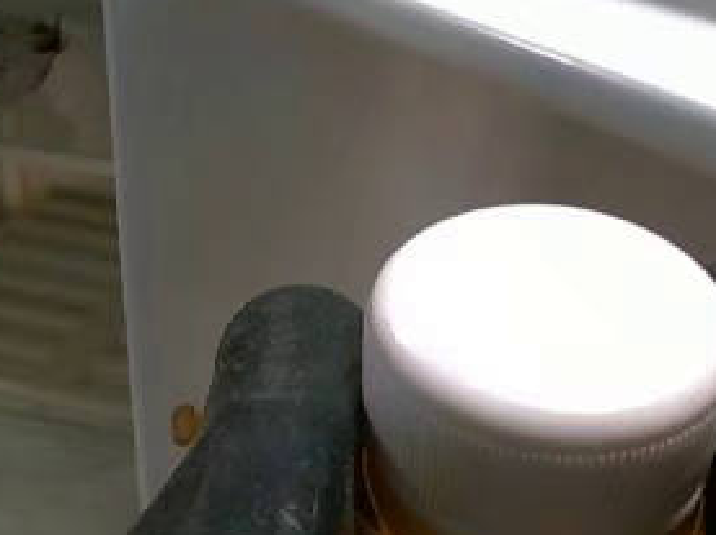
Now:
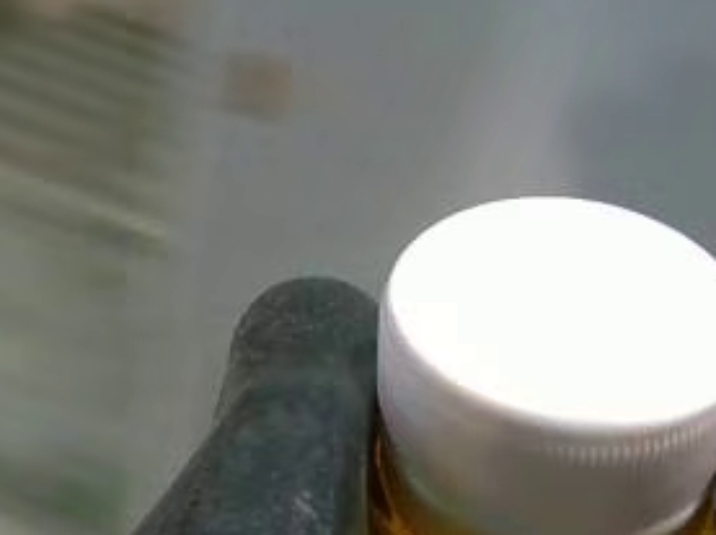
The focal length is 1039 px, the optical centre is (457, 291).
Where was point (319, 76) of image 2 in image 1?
hidden
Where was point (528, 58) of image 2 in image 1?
hidden
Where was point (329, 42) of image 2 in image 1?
hidden
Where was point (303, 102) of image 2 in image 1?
hidden
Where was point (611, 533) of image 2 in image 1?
on the gripper
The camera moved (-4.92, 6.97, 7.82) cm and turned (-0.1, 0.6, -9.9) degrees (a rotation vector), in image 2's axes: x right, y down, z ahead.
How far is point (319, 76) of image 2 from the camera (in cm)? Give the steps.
In image 1: hidden, so can't triangulate
Depth by eye: about 23.2 cm
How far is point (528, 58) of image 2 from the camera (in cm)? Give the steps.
In image 1: hidden, so can't triangulate
Depth by eye: about 21.4 cm
